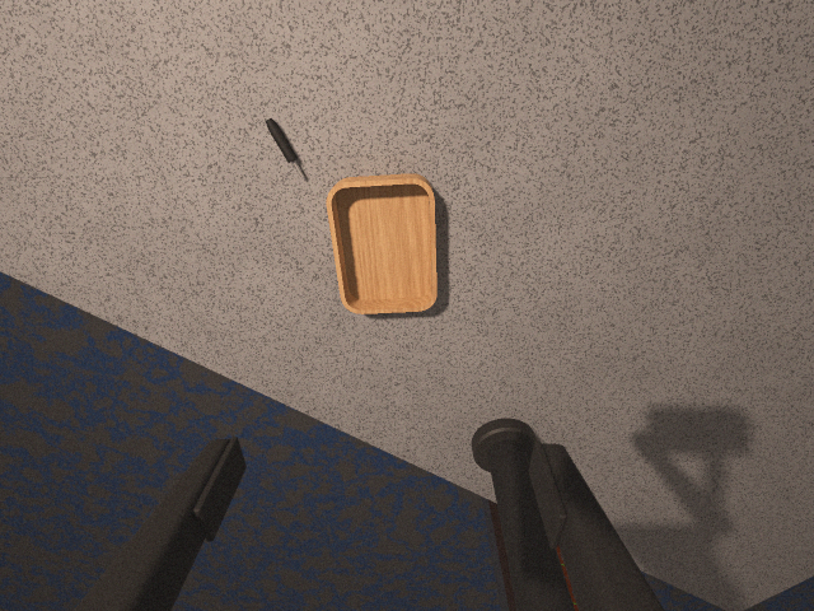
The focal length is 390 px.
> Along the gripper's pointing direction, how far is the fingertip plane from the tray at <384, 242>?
30.8 centimeters or so.
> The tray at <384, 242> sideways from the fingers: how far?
Roughly 2.4 centimeters to the left for the tray at <384, 242>.
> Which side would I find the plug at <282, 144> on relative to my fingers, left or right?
left
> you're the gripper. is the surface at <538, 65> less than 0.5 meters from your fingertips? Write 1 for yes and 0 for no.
1
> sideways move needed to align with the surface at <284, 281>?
My estimate is 13.9 centimeters to the left.
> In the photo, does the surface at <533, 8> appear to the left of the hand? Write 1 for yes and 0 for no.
0
